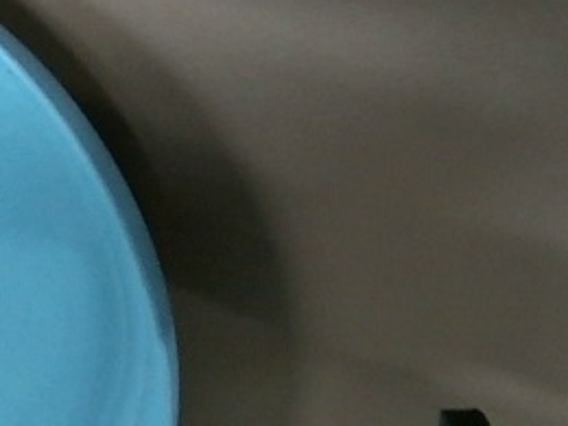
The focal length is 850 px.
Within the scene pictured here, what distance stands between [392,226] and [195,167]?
0.152ft

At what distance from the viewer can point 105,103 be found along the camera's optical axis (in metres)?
0.195

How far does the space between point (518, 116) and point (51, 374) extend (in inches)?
5.48

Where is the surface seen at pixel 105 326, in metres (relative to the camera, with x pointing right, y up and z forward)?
(-0.045, -0.028, 0.214)

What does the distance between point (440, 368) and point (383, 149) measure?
2.04 inches

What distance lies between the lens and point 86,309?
0.215 metres

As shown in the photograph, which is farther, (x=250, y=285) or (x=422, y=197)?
(x=250, y=285)

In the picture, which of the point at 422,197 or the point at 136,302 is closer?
the point at 422,197

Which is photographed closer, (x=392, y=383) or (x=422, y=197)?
(x=422, y=197)

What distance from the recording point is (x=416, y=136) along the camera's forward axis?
0.569 ft

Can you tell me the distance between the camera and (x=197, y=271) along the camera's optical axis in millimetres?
205

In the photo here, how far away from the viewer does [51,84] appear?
0.601 feet

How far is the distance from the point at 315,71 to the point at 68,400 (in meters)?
0.116

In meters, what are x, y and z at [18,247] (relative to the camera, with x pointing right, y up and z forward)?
(-0.068, -0.009, 0.216)

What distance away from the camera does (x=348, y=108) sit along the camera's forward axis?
0.176m

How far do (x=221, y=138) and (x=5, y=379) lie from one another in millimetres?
100

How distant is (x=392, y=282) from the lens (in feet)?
0.621

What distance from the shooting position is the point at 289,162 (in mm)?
185

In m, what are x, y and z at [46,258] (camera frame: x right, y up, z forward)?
(-0.060, -0.011, 0.214)

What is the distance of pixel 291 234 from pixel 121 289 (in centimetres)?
4.6

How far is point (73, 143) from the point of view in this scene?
17.9cm
